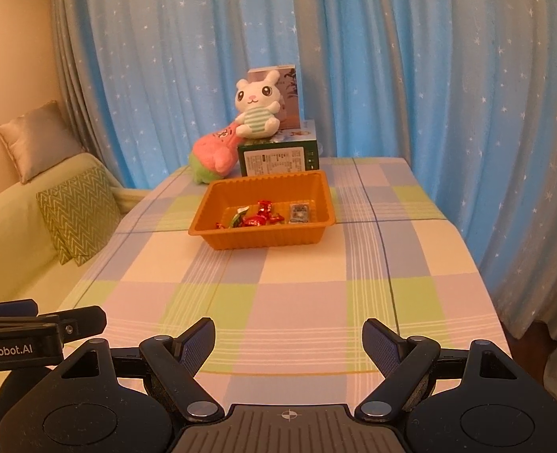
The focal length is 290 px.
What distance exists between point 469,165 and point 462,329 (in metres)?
0.702

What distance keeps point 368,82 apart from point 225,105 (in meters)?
0.551

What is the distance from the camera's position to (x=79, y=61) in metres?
1.166

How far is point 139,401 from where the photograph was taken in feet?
0.174

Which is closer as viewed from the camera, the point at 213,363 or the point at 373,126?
the point at 213,363

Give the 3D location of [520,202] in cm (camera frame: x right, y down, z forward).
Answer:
(89.4, -11.1, 83.3)

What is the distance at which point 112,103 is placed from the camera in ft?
4.270

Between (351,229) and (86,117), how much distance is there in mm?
1598

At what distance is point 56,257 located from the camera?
1.216m

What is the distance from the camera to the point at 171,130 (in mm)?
1286

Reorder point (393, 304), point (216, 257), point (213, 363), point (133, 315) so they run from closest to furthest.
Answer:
point (213, 363) → point (393, 304) → point (133, 315) → point (216, 257)

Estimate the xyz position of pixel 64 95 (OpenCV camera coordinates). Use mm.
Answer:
(-1287, -818, 1313)

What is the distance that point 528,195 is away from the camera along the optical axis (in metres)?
0.800

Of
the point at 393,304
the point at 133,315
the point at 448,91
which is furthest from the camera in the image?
the point at 448,91

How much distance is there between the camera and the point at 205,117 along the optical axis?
44.51 inches

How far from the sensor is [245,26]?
87.6cm

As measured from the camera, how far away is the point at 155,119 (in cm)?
128.0

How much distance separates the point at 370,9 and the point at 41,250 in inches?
67.39

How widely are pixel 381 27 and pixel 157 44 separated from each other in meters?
0.919

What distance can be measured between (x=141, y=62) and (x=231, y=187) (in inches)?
37.77

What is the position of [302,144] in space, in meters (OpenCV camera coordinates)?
(0.058, -0.203, 0.720)

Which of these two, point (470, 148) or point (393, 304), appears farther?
point (470, 148)

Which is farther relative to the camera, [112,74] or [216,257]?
[112,74]
